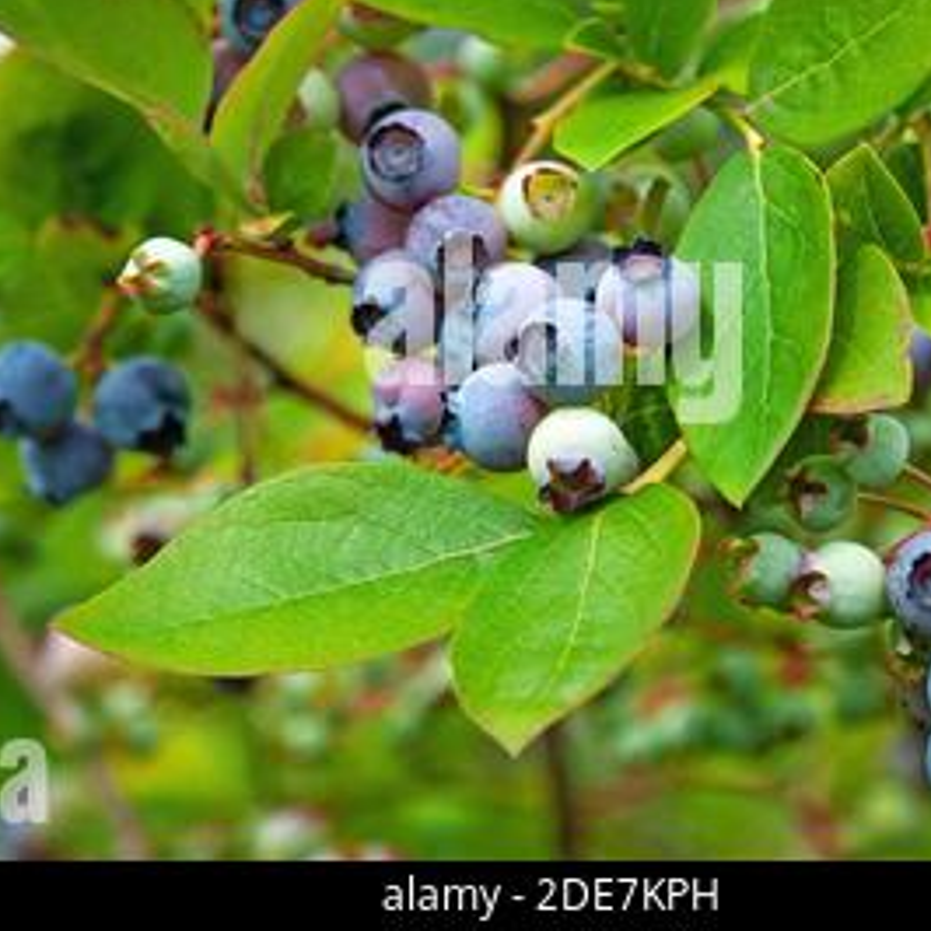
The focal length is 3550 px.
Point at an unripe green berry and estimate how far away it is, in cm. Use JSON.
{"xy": [841, 586], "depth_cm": 39.6}
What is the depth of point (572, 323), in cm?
39.3
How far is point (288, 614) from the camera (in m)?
0.393
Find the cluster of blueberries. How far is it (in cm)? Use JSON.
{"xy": [57, 428], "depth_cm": 49.1}
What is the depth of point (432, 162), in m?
0.425
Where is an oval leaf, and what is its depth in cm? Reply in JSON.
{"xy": [306, 575], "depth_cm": 39.6}
